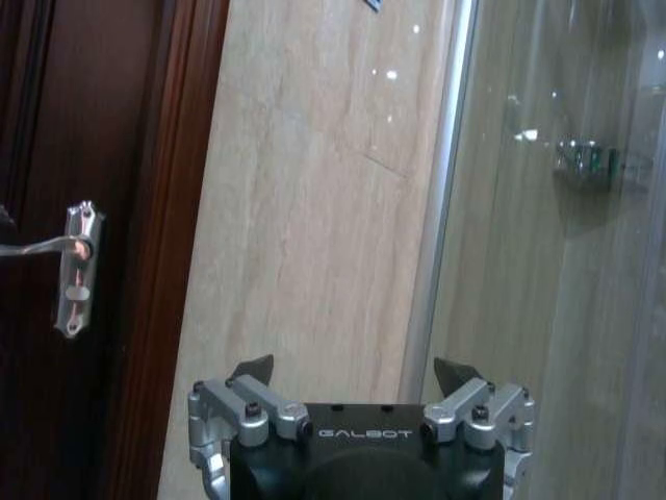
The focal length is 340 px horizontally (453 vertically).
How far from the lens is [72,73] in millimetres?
462

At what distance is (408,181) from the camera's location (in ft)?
2.41

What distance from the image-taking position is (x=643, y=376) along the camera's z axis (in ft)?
1.59

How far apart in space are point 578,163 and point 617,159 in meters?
0.05

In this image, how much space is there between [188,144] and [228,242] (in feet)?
0.39

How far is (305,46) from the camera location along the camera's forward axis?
0.56m

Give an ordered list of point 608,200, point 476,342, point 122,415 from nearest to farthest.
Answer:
point 122,415 → point 608,200 → point 476,342

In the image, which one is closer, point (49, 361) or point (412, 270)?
point (49, 361)

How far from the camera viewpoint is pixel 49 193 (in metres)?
0.46

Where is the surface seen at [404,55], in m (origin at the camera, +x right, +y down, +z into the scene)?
(0.139, -0.308, 0.701)

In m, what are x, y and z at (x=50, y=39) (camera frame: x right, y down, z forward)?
(-0.381, -0.213, 0.448)

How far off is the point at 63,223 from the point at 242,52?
1.015 ft

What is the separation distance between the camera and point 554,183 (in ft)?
2.00

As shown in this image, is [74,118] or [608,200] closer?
[74,118]

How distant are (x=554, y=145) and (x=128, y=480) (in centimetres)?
78.7

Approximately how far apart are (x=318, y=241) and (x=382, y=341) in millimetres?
233

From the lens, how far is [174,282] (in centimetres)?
44.9

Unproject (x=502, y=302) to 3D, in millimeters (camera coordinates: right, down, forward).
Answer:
(316, 71, 648)

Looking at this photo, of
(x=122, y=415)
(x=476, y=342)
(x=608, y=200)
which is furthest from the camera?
(x=476, y=342)

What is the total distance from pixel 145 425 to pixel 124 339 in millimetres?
89

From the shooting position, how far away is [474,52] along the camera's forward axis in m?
0.78

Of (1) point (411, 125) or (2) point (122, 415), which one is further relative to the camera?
(1) point (411, 125)

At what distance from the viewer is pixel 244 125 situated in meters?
0.51
